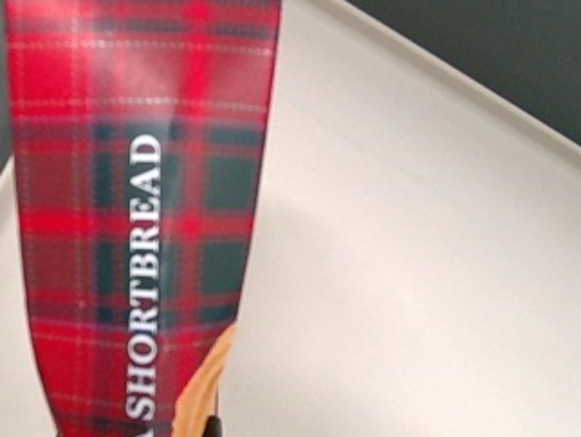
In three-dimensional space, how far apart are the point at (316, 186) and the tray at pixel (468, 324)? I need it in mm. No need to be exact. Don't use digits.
Ninety-nine millimetres.
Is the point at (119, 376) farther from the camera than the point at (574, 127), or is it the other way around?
The point at (574, 127).
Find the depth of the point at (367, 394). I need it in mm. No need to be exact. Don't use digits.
Three hundred thirty-five millimetres.
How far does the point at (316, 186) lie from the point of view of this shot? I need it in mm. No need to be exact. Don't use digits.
Three hundred twenty-five millimetres.
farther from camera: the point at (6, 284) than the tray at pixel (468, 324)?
No.
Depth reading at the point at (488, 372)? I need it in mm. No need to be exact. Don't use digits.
Three hundred fifty-one millimetres.
